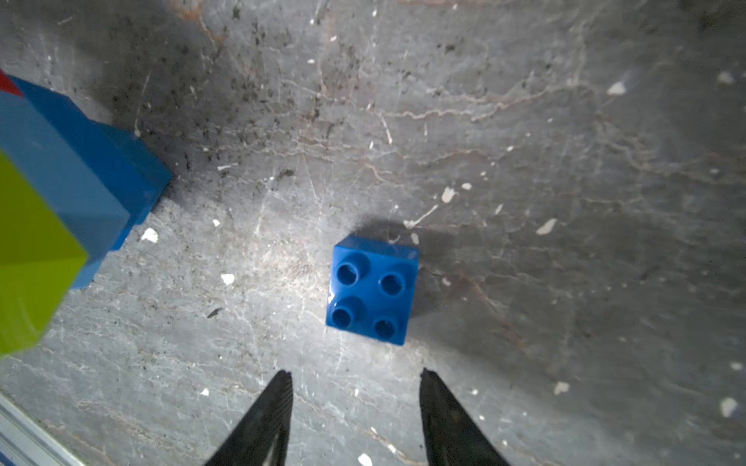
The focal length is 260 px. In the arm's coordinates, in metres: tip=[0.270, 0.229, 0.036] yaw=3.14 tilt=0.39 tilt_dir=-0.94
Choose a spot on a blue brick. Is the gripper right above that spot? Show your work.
Blue brick: at (374, 267)
Where the gripper would land: (375, 341)
Gap right in the picture ≈ 0.003 m
Gap up in the picture ≈ 0.039 m
Picture right, in the arm's axes = (cos(yaw), sin(yaw)) = (cos(3.14), sin(3.14)) = (-1.000, 0.002)
Picture up, in the arm's axes = (-sin(yaw), cos(yaw)) = (-0.002, -1.000)
Move = gap right · picture right + gap up · picture up = 0.003 · (-1.000, 0.002) + 0.039 · (-0.002, -1.000) = (-0.003, -0.039) m
Target = tip + move = (0.270, 0.229) + (-0.003, -0.039) = (0.267, 0.190) m
Distance to move = √((-0.003)² + (-0.039)²) = 0.039 m
Lined up (within 0.02 m)? 0.039 ≥ 0.02, so no
